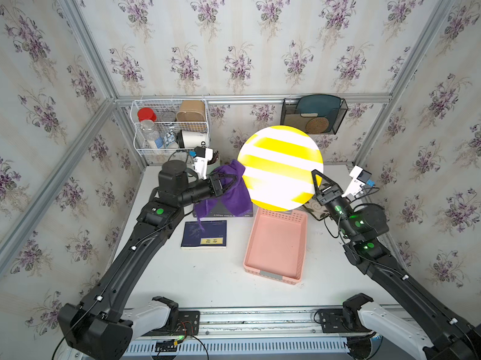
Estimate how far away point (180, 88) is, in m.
0.962
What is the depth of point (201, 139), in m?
0.946
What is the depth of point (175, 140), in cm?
94.0
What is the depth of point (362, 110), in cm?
103.8
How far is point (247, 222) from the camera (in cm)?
99.3
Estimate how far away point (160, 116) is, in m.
0.950
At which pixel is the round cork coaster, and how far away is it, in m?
(316, 125), 0.988 m
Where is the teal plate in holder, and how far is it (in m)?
(324, 105), 0.966 m
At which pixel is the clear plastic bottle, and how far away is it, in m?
(149, 135), 0.933 m
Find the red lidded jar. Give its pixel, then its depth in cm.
(144, 114), 93.7 cm
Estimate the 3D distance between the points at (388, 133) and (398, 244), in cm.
50.1
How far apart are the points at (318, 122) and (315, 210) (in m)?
0.395
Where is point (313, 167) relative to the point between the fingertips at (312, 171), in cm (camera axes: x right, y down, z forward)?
0.1, -1.0, -0.6
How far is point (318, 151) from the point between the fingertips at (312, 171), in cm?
5.6
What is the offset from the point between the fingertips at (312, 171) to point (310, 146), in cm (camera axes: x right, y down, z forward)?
-0.8, -7.2, -0.1
